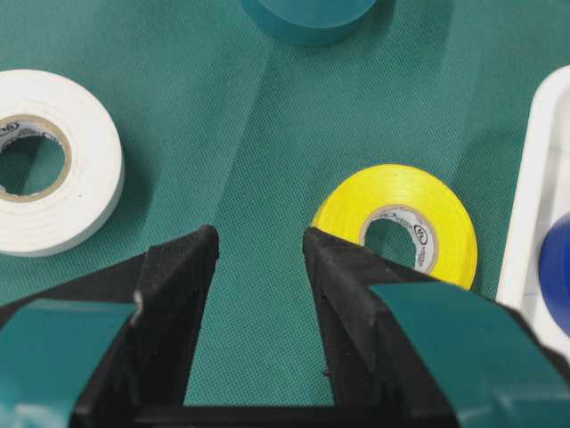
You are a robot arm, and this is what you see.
Say the depth of the yellow tape at 419,223.
A: 16 centimeters
B: 6 centimeters
C: 26 centimeters
D: 10 centimeters
C

Judge whether the spot at 498,328 lies more than 14 centimeters away from the camera.
A: Yes
B: No
B

What's the range from the camera to the spot at 329,15?
A: 13 centimeters
B: 27 centimeters
B

Less than 17 centimeters from the camera: is that where the spot at 552,181 is?
A: No
B: Yes
A

Give me the depth of the spot at 189,199.
A: 8 centimeters
B: 26 centimeters
C: 15 centimeters
D: 46 centimeters
B

Give the depth of the spot at 37,169 relative to the camera.
A: 13 centimeters
B: 25 centimeters
B

camera to the spot at 497,123 distance pls
A: 91 centimeters
B: 30 centimeters
C: 52 centimeters
B

Estimate, in the real 3D scene, the distance from the yellow tape at 419,223 to the spot at 37,169.
A: 51 centimeters
B: 29 centimeters
C: 10 centimeters
D: 17 centimeters
D

